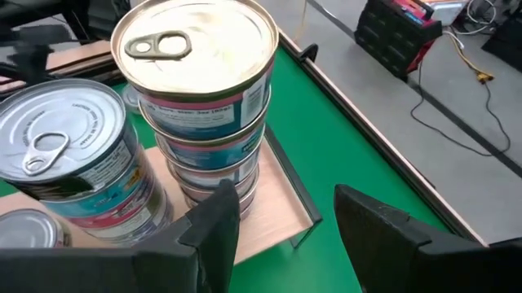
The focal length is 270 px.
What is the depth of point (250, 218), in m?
0.342
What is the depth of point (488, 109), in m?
1.951
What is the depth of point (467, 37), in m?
2.447
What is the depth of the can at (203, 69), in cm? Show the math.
Real size ≈ 7.4 cm
Opposite edges: (121, 69), (272, 69)
Size in pixels = 272 − 121 = 151 px
Distance from the camera = focal length × real size ÷ size in pixels = 270 × 7.4 ÷ 151 = 13.2 cm
